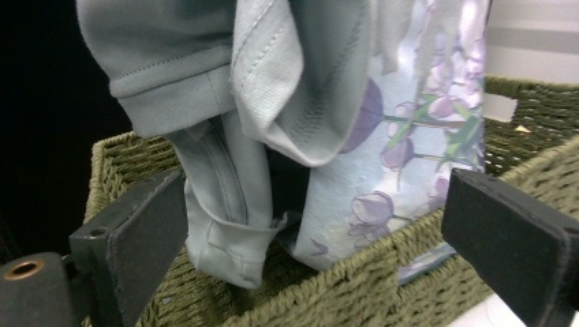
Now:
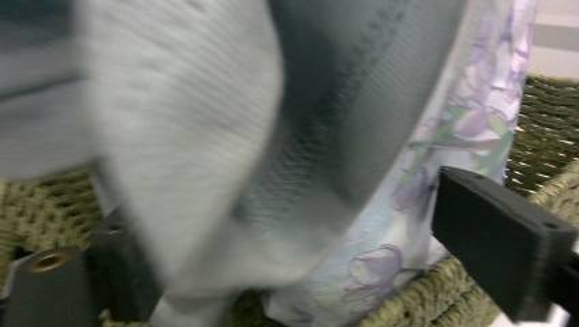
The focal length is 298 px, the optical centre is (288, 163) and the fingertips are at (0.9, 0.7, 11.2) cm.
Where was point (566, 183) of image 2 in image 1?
[534, 164]
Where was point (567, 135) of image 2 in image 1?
[568, 135]
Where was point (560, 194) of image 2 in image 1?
[530, 173]
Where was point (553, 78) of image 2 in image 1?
[552, 83]
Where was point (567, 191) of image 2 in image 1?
[539, 172]
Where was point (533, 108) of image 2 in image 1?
[537, 111]
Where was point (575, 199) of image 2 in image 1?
[551, 181]
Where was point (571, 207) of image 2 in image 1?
[553, 190]
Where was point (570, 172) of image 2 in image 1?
[539, 156]
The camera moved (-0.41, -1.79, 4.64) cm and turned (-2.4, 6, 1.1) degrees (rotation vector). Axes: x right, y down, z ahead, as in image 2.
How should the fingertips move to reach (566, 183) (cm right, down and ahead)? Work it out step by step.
In image 1: (534, 164)
Lens distortion: small
Without the rotation = (534, 164) rotated by (2.4, -6, -1.1) degrees = (486, 148)
Disparity in x = 486 - 566 = -80 px
Pixels from centre = 486 - 288 = 198 px
Depth = (focal length · move right - pixels from centre · move ahead) / disparity = (298 · (-0.41) - 198 · 4.64) / (-80) = (-122.18 - 918.72) / (-80) = -1040.9 / (-80) = 13.0 cm
Right of the camera = (x - centre x) · depth / focal length = (566 - 288) · 13.0 / 298 = 12.1 cm
Down from the camera = (y - centre y) · depth / focal length = (183 - 163) · 13.0 / 298 = 0.9 cm
From the fingertips = (right, down, depth) - fingertips = (12.1, 0.9, 13.0) - (0.9, 0.7, 11.2) = (11.2, 0.2, 1.8) cm
Is that point where the fingertips would close? no
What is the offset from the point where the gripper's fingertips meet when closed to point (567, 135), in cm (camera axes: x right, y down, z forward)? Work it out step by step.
In image 1: (568, 135)
Lens distortion: small
Without the rotation = (568, 135) rotated by (2.4, -6, -1.1) degrees = (515, 121)
Disparity in x = 515 - 567 = -52 px
Pixels from centre = 515 - 288 = 227 px
Depth = (focal length · move right - pixels from centre · move ahead) / disparity = (298 · (-0.41) - 227 · 4.64) / (-52) = (-122.18 - 1053.28) / (-52) = -1175.46 / (-52) = 22.6 cm
Right of the camera = (x - centre x) · depth / focal length = (567 - 288) · 22.6 / 298 = 21.2 cm
Down from the camera = (y - centre y) · depth / focal length = (135 - 163) · 22.6 / 298 = -2.1 cm
From the fingertips = (right, down, depth) - fingertips = (21.2, -2.1, 22.6) - (0.9, 0.7, 11.2) = (20.3, -2.8, 11.4) cm
Is that point where the fingertips would close? no
